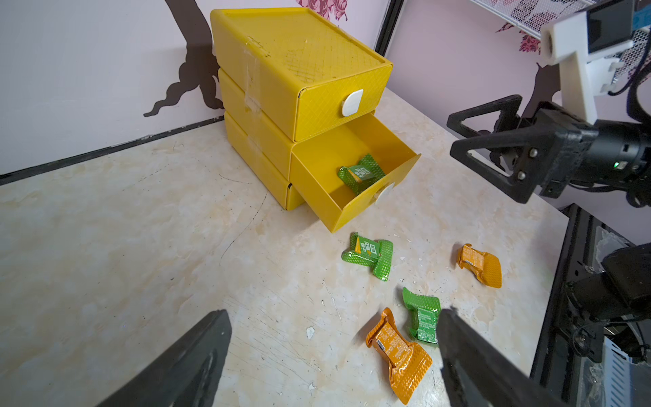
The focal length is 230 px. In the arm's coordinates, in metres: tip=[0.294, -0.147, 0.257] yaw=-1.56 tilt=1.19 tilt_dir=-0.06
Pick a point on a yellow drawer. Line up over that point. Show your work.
Yellow drawer: at (283, 191)
Where the gripper would land: (291, 376)
Gap right in the picture ≈ -0.041 m
Gap up in the picture ≈ 0.223 m
Picture right, in the arm's axes = (cos(yaw), sin(yaw)) = (cos(-1.56), sin(-1.56)) = (0.011, -1.000)
Picture up, in the arm's axes = (-sin(yaw), cos(yaw)) = (1.000, 0.011)
Move = gap right × picture right + gap up × picture up = -0.041 × (0.011, -1.000) + 0.223 × (1.000, 0.011) = (0.223, 0.043) m
Target = tip + move = (0.294, -0.147) + (0.223, 0.043) = (0.517, -0.104) m
Distance to move = √(0.223² + 0.043²) = 0.227 m
Lined up before the move (within 0.02 m)? 0.227 ≥ 0.02, so no
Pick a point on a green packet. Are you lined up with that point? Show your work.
Green packet: at (369, 253)
Where the gripper would land: (291, 376)
Gap right in the picture ≈ 0.112 m
Gap up in the picture ≈ 0.155 m
Picture right, in the arm's axes = (cos(yaw), sin(yaw)) = (cos(-1.56), sin(-1.56)) = (0.011, -1.000)
Picture up, in the arm's axes = (-sin(yaw), cos(yaw)) = (1.000, 0.011)
Move = gap right × picture right + gap up × picture up = 0.112 × (0.011, -1.000) + 0.155 × (1.000, 0.011) = (0.156, -0.110) m
Target = tip + move = (0.294, -0.147) + (0.156, -0.110) = (0.450, -0.257) m
Distance to move = √(0.156² + (-0.110)²) = 0.191 m
Lined up (within 0.02 m)? 0.191 ≥ 0.02, so no
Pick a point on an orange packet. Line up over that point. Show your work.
Orange packet: at (405, 355)
Where the gripper would land: (291, 376)
Gap right in the picture ≈ 0.148 m
Gap up in the picture ≈ 0.023 m
Picture right, in the arm's axes = (cos(yaw), sin(yaw)) = (cos(-1.56), sin(-1.56)) = (0.011, -1.000)
Picture up, in the arm's axes = (-sin(yaw), cos(yaw)) = (1.000, 0.011)
Move = gap right × picture right + gap up × picture up = 0.148 × (0.011, -1.000) + 0.023 × (1.000, 0.011) = (0.025, -0.148) m
Target = tip + move = (0.294, -0.147) + (0.025, -0.148) = (0.319, -0.295) m
Distance to move = √(0.025² + (-0.148)²) = 0.150 m
Lined up before the move (within 0.02 m)? 0.150 ≥ 0.02, so no
